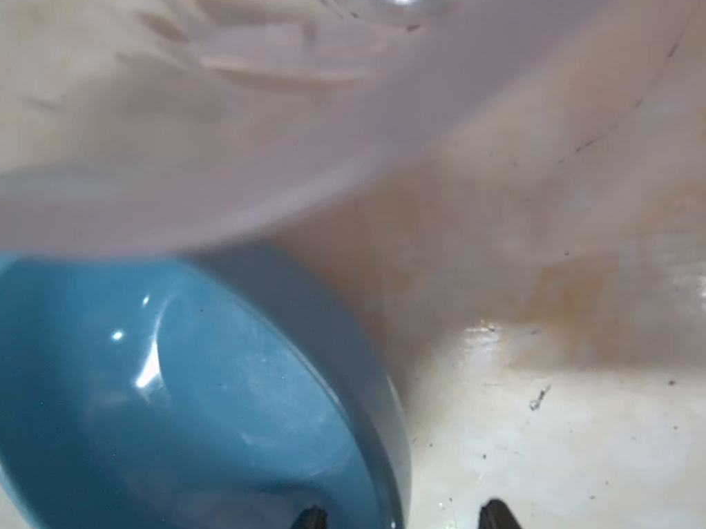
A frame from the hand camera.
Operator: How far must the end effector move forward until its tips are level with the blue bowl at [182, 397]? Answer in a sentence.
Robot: Depth-wise, along the approach, the blue bowl at [182, 397] lies in front of the fingers by 5.3 cm.
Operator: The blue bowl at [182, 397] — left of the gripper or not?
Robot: yes
